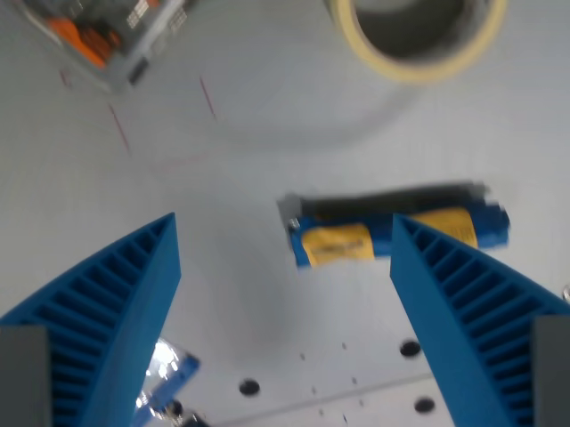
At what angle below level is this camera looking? 67 deg
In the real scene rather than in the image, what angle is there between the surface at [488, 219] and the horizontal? 42 deg
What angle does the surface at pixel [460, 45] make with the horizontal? 90 deg
